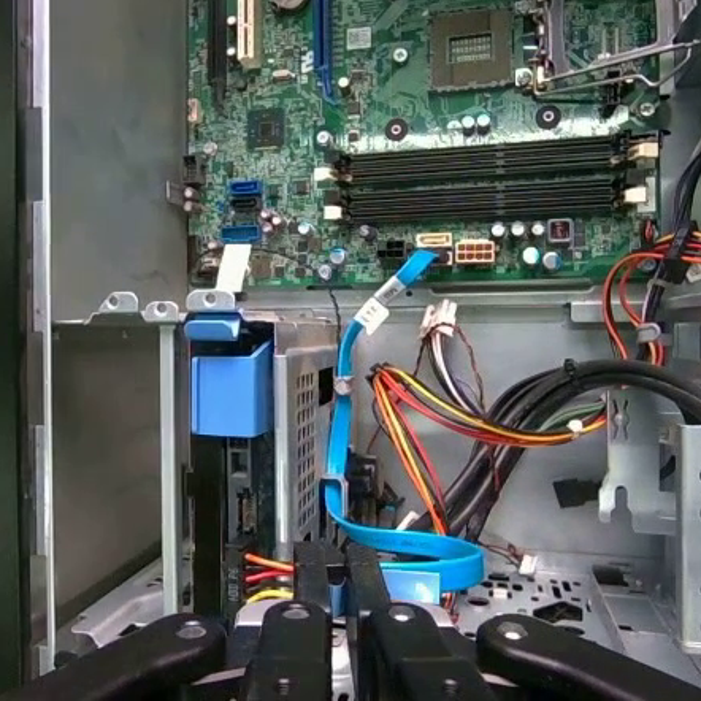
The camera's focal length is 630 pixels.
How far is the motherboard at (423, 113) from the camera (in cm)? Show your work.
True size ≈ 24.0 cm
Edges: (187, 113), (658, 113)
Size in the image = 658 - 187 = 471 px
Distance = focal length × true size / size in the image = 630 × 24.0 / 471 = 32.1 cm
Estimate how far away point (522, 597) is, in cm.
29.2
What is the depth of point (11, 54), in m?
0.206
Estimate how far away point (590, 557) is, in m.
0.316
